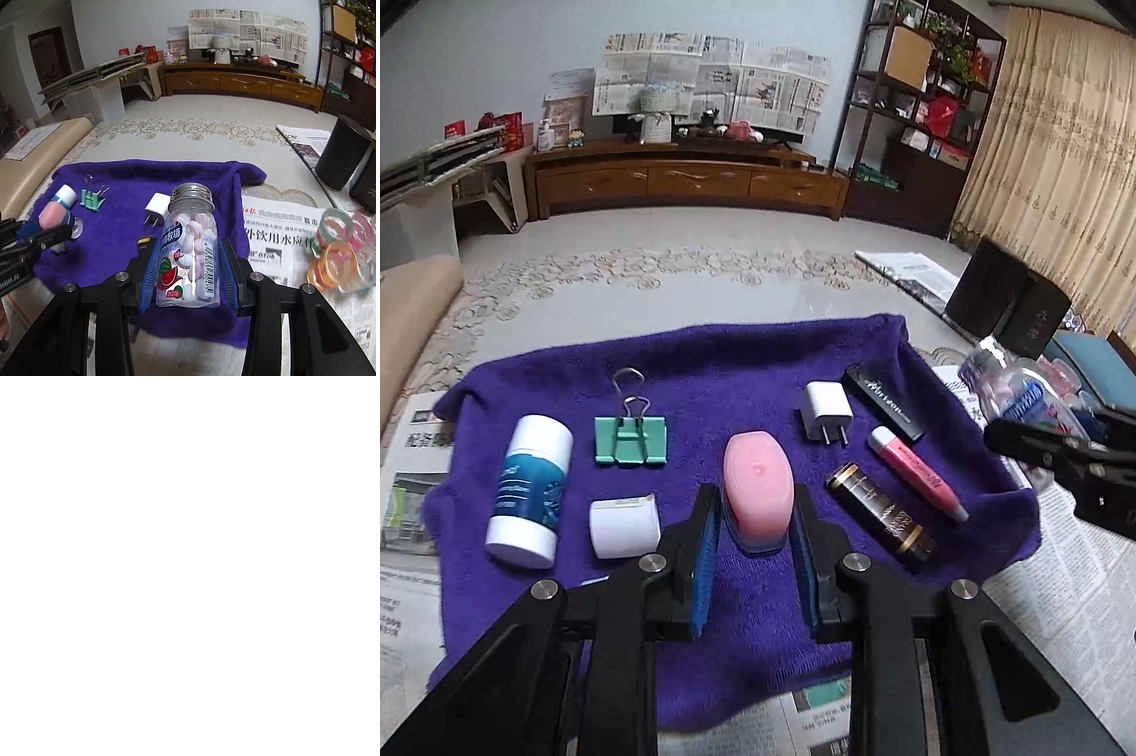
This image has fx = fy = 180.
Camera-to-pixel [260, 69] range? Answer in inches.
~55.7 in
Is the bottle @ [190, 257] at less than 2 in from the camera?
No
Would you say pixel [163, 211] sits under 6 in away from the camera?
No
How much greater is the camera distance to pixel [95, 71] than to pixel [285, 236]? Answer in inches.
~28.0 in
Guess how far the ribbed metal cap @ [192, 194] is from the lens. Answer in inches.
~4.6 in
Given pixel [187, 303] and pixel [235, 153], return the one farther from the camera.
Pixel [235, 153]
Need depth of pixel [93, 113] from the camera. Answer in inches.
~51.5 in
